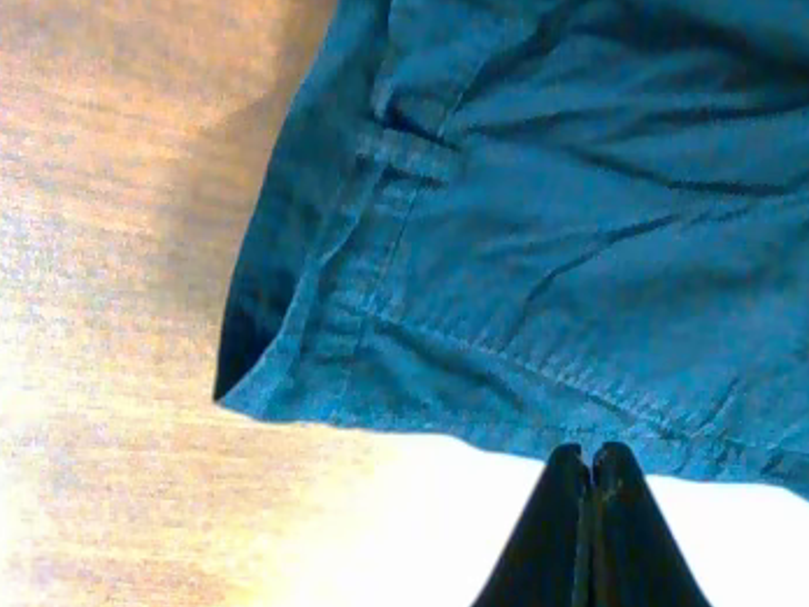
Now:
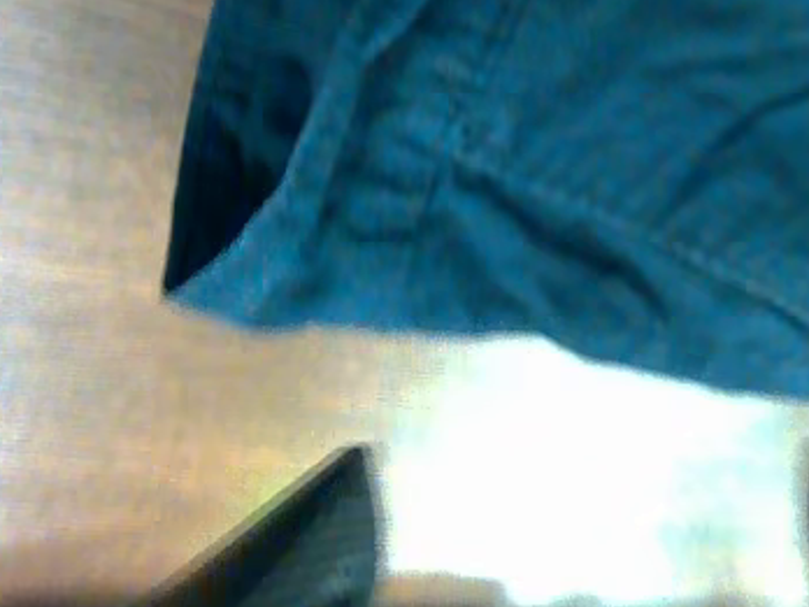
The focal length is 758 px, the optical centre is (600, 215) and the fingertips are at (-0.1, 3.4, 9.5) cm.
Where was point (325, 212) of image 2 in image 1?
[302, 348]
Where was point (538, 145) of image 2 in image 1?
[420, 304]
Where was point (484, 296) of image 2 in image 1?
[399, 399]
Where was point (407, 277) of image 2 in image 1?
[349, 385]
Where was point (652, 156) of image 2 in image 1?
[490, 305]
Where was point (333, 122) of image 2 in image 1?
[306, 297]
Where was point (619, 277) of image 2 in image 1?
[488, 387]
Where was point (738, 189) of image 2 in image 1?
[548, 321]
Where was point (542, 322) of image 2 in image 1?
[439, 415]
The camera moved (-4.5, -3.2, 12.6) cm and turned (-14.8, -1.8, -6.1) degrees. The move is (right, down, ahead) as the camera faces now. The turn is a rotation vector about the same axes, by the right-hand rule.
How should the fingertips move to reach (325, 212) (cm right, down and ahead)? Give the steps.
In image 1: (302, 348)
Lens distortion: small
With the camera's turn undone = (302, 348) rotated by (14.8, 1.8, 6.1) degrees = (329, 120)
Disparity in y = 120 - 212 = -92 px
Pixels from centre = 120 - 215 = -95 px
Depth = (focal length × move down - pixels from centre × move ahead) / disparity = (758 × (-3.2) - (-95) × 12.6) / (-92) = (-2425.6 - (-1197)) / (-92) = -1228.6 / (-92) = 13.4 cm
Right of the camera = (x - centre x) × depth / focal length = (325 - 600) × 13.4 / 758 = -4.9 cm
Down from the camera = (y - centre y) × depth / focal length = (212 - 215) × 13.4 / 758 = -0.1 cm
From the fingertips = (right, down, depth) - fingertips = (-4.9, -0.1, 13.4) - (-0.1, 3.4, 9.5) = (-4.8, -3.5, 3.9) cm
Is that point where the fingertips would close? no
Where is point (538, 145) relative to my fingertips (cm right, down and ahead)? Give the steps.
In image 1: (420, 304)
Lens distortion: small
With the camera's turn undone = (420, 304) rotated by (14.8, 1.8, 6.1) degrees = (446, 89)
Disparity in x = 446 - 538 = -92 px
Pixels from centre = 446 - 600 = -154 px
Depth = (focal length × move right - pixels from centre × move ahead) / disparity = (758 × (-4.5) - (-154) × 12.6) / (-92) = (-3411 - (-1940.4)) / (-92) = -1470.6 / (-92) = 16.0 cm
Right of the camera = (x - centre x) × depth / focal length = (538 - 600) × 16.0 / 758 = -1.3 cm
Down from the camera = (y - centre y) × depth / focal length = (145 - 215) × 16.0 / 758 = -1.5 cm
From the fingertips = (right, down, depth) - fingertips = (-1.3, -1.5, 16.0) - (-0.1, 3.4, 9.5) = (-1.2, -4.9, 6.5) cm
Is that point where the fingertips would close? no
